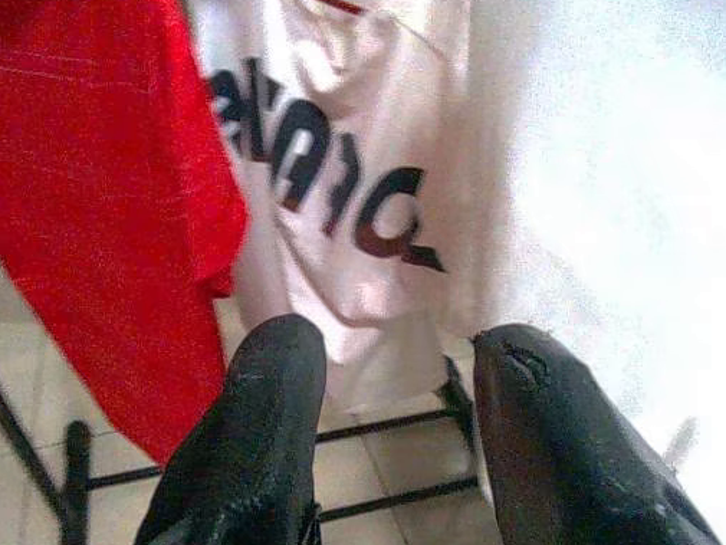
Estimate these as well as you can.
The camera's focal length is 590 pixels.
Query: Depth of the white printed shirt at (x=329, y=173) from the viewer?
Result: around 56.1 centimetres
